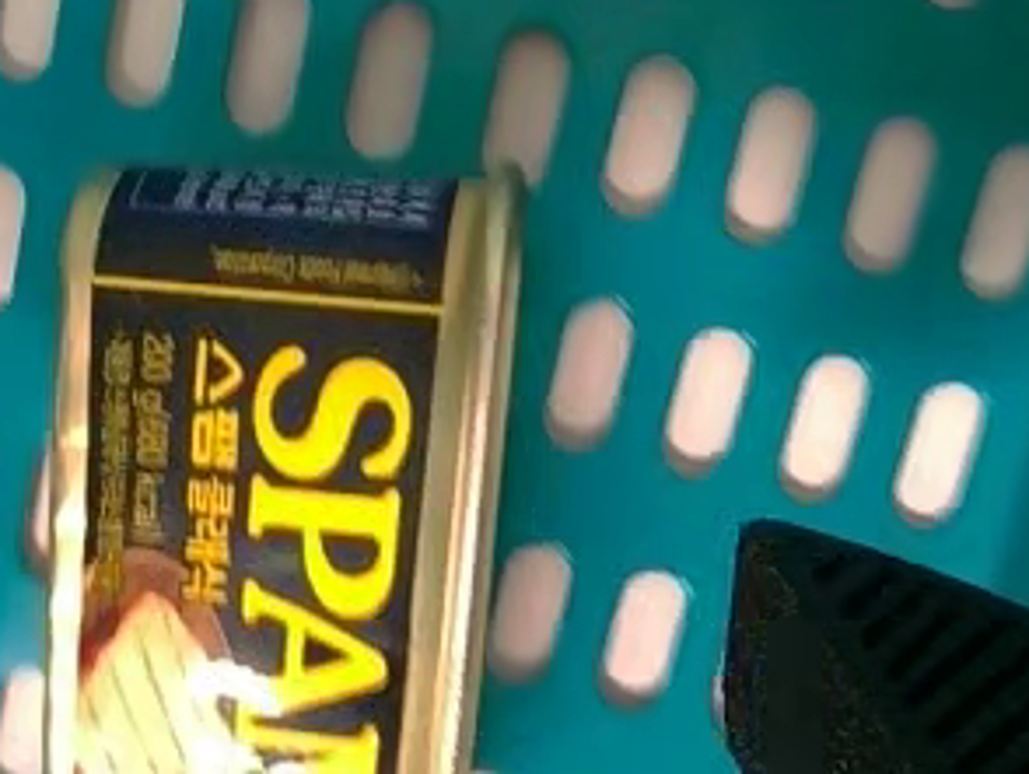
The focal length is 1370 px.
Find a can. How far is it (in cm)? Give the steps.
Pixel: (271, 558)
Edge pixels: (53, 537), (486, 572)
Apparent size = √((486 - 53)² + (572 - 537)²) = 434 px
True size ≈ 5.1 cm
Distance = focal length × true size / apparent size = 1370 × 5.1 / 434 = 16.1 cm
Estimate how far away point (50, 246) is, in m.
0.206
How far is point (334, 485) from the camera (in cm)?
15.8
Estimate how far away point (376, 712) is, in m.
0.161
